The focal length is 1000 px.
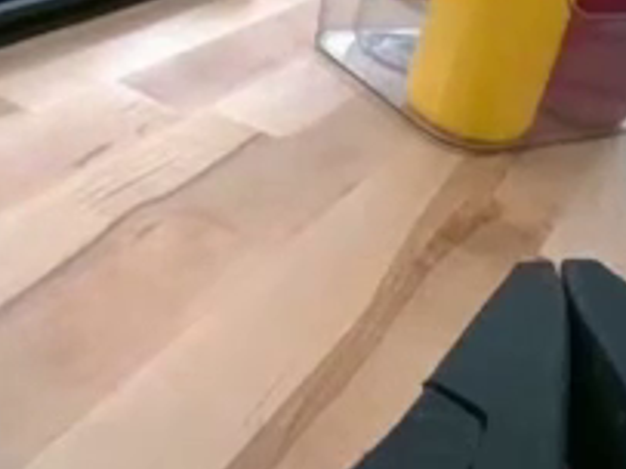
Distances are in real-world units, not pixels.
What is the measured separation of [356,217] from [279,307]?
0.076 metres

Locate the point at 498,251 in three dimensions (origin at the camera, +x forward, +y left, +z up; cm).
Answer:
(43.4, -8.2, -0.7)

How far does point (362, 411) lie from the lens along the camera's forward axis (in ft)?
1.088

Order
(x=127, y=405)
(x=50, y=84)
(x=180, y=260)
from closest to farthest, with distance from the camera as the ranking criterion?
(x=127, y=405) → (x=180, y=260) → (x=50, y=84)

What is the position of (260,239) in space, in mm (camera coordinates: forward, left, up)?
(401, 19, -1)

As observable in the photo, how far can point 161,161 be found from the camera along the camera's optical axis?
434 mm

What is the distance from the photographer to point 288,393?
0.332 m

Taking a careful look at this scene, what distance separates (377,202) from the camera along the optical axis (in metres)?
0.446

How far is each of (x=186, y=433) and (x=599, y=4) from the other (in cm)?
34.4

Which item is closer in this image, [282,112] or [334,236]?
[334,236]

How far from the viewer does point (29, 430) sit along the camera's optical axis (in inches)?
11.79

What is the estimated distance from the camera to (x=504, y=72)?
50.0cm

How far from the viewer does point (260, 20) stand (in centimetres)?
58.7

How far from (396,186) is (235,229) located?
0.091 metres

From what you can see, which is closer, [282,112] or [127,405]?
[127,405]

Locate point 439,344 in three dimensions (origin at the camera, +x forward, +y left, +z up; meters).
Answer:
(0.369, -0.047, -0.040)

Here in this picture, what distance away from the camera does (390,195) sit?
451mm

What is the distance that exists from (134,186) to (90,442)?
0.450ft

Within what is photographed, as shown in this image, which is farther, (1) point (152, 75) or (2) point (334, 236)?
(1) point (152, 75)

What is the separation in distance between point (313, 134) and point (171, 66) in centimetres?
8.2

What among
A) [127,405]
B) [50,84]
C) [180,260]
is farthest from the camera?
[50,84]

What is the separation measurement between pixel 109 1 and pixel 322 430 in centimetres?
31.9

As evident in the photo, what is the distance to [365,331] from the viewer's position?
1.204 feet
